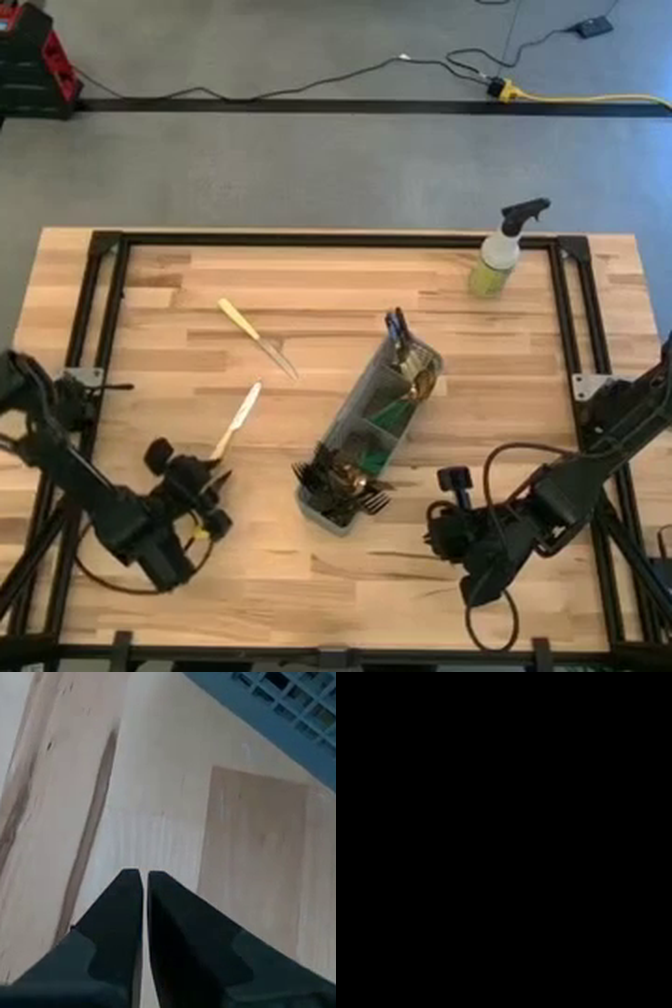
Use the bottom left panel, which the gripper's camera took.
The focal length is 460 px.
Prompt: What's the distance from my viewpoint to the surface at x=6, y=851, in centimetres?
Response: 18.4 centimetres

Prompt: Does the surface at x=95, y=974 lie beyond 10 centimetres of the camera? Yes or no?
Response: no

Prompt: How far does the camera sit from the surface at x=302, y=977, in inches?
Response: 2.6 inches

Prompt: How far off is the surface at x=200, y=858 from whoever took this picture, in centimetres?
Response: 20.0 centimetres

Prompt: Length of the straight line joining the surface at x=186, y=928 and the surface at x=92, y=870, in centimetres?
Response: 11.8 centimetres

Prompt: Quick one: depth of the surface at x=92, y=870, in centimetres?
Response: 19.0 centimetres

